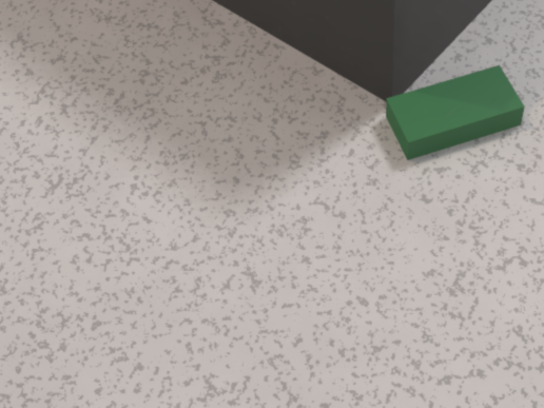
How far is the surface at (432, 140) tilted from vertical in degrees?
1
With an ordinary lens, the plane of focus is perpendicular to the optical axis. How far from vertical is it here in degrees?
57
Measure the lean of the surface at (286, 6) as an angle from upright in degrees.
0
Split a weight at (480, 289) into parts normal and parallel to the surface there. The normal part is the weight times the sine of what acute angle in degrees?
90
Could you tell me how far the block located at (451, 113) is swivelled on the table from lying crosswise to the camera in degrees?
17
